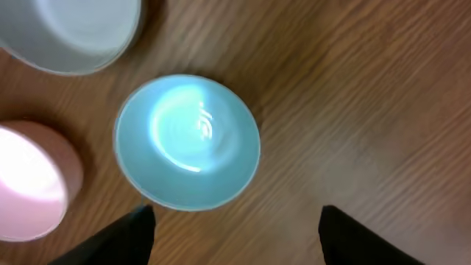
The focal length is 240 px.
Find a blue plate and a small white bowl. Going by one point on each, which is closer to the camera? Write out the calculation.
Blue plate: pixel (187, 136), depth ≈ 24.8 cm
Small white bowl: pixel (68, 36), depth ≈ 22.1 cm
Comparison: 22.1 < 24.8
Answer: small white bowl
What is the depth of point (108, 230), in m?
0.070
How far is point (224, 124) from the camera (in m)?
0.243
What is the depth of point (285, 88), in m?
0.235
